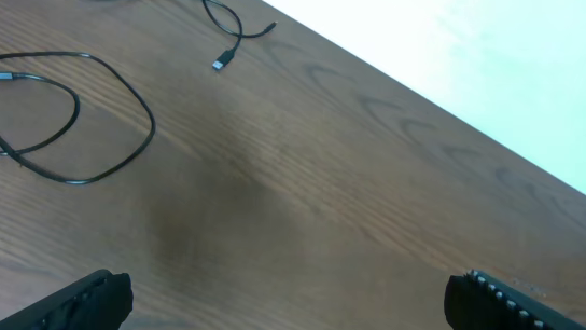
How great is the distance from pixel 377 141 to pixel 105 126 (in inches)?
16.14

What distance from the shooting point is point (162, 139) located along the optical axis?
434 mm

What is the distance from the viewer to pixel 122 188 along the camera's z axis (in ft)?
1.276

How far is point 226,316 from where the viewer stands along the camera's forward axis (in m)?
0.378

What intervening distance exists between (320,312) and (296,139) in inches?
9.46

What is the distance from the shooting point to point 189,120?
1.514 feet

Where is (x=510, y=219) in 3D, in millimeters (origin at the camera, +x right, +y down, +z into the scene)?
(412, 103, 660)

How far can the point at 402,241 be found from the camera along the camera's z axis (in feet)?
1.728

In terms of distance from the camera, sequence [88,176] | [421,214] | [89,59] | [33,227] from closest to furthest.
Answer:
[33,227] < [88,176] < [89,59] < [421,214]

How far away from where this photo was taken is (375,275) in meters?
0.480

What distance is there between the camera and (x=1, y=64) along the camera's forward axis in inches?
15.39

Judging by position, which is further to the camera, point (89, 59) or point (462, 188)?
point (462, 188)

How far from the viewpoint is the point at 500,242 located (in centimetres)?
62.1

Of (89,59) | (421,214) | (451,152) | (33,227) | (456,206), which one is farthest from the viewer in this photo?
(451,152)

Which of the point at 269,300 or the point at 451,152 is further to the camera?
the point at 451,152

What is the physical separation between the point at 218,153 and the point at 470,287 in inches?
15.63

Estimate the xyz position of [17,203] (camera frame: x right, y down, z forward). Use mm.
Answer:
(-272, 38, 341)

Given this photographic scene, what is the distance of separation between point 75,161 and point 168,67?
0.589 ft

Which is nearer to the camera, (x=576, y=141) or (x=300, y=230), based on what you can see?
(x=300, y=230)

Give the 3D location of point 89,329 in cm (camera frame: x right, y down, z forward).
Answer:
(-4.9, 4.0, 8.3)

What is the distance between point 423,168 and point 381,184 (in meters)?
0.110

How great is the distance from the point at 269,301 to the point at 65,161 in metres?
0.275

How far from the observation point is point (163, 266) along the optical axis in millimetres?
372
